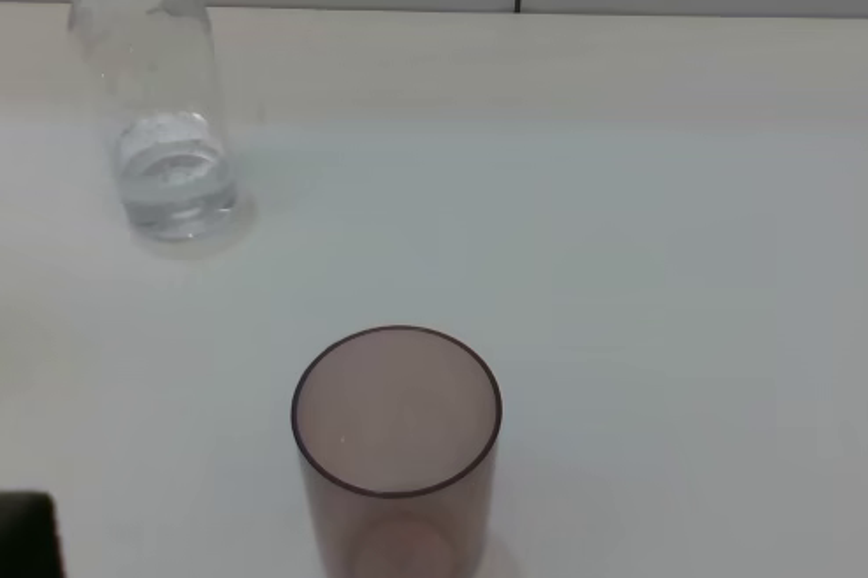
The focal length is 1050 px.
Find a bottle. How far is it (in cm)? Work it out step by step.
Position in the image: (141, 30)
Edge pixels: (93, 84), (212, 47)
Size in pixels = √((212 − 93)² + (84 − 47)²) = 125 px
Physical size ≈ 5.3 cm
Depth = focal length × physical size / size in pixels = 1050 × 5.3 / 125 = 44.5 cm
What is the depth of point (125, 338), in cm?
47.7
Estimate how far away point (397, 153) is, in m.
0.572
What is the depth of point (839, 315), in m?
0.490
